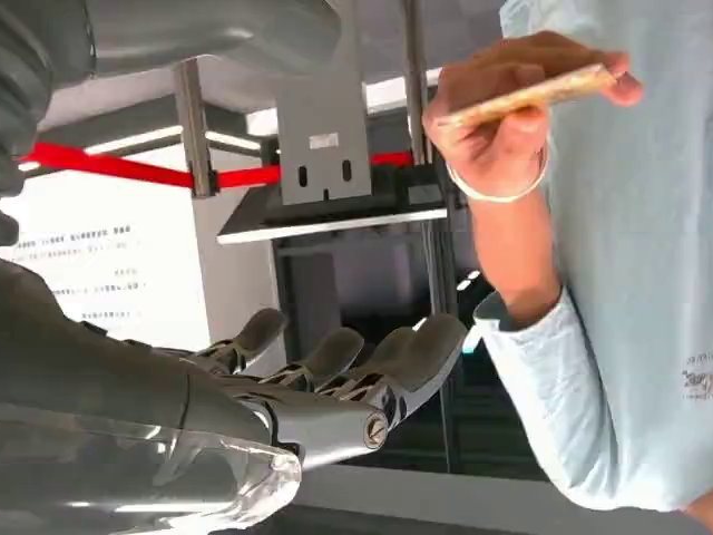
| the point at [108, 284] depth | 3.19 m. |
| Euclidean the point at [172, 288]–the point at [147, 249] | 0.31 m. |
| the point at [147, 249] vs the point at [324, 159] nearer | The point at [324, 159]. |
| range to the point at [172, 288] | 3.11 m. |
